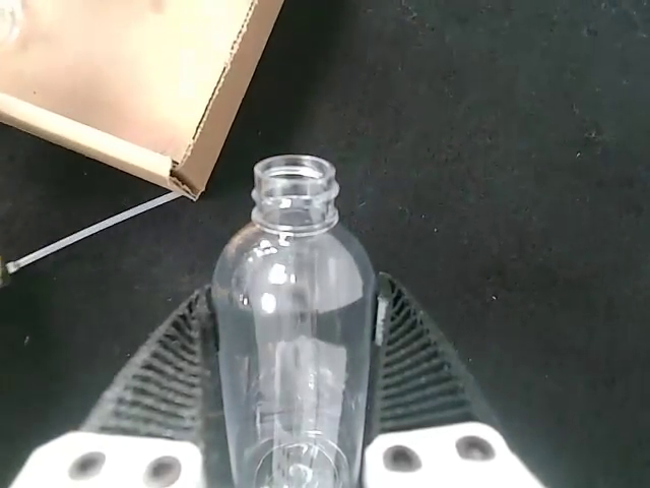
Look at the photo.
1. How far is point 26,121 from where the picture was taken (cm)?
15.0
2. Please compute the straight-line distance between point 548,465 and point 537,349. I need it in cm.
4.9
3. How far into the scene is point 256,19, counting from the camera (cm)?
16.3
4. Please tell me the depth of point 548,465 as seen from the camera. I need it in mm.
199
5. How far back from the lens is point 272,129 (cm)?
20.5
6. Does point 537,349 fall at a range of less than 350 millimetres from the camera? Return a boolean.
true
